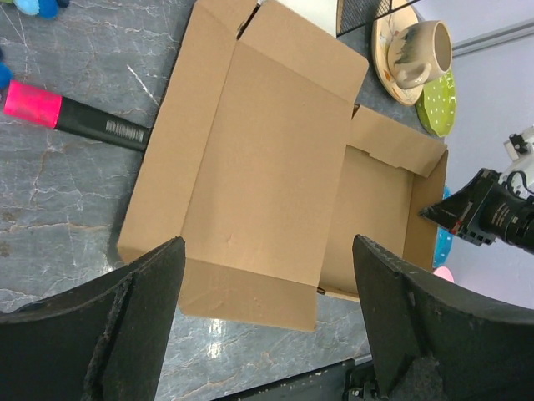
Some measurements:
### fingertips to the box at x=247, y=156 under 10cm?
no

### how far left or right do the fingers have to go to be in line with the pink-and-black marker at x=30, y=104
Use cm. Use signs: + is left.
+17.6

